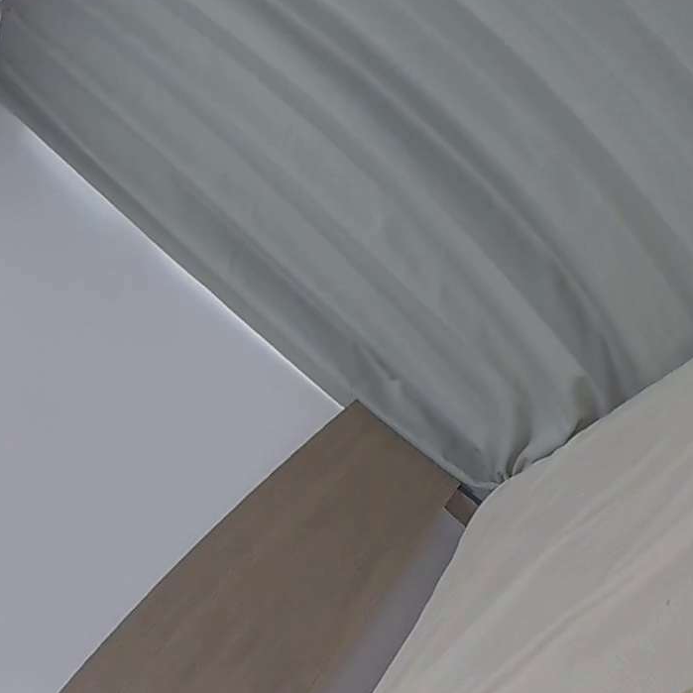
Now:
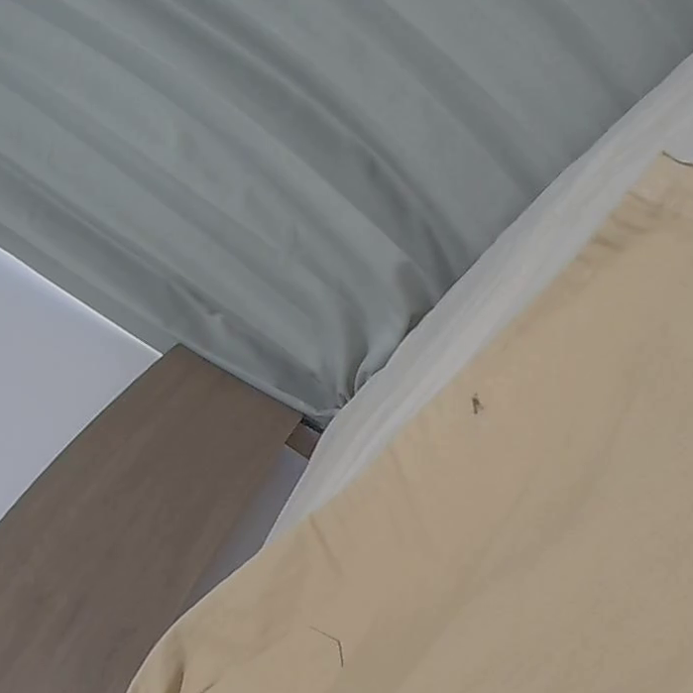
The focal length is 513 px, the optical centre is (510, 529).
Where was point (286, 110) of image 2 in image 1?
[489, 218]
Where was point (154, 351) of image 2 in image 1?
[335, 403]
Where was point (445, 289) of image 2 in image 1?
[613, 407]
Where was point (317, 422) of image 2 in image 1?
[473, 493]
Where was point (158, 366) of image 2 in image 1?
[339, 419]
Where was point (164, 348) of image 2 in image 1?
[344, 402]
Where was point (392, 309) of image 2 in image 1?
[561, 413]
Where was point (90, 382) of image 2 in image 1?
[275, 426]
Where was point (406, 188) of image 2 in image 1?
[592, 309]
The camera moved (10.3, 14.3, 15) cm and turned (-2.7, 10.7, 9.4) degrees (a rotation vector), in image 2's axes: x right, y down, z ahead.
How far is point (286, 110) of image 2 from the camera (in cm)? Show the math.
Same point in image 1: (489, 218)
Lens distortion: too large to triangulate
Depth by eye ≈ 79.3 cm
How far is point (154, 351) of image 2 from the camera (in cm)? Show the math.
Same point in image 1: (335, 403)
Lens distortion: too large to triangulate
Depth by eye ≈ 114.8 cm
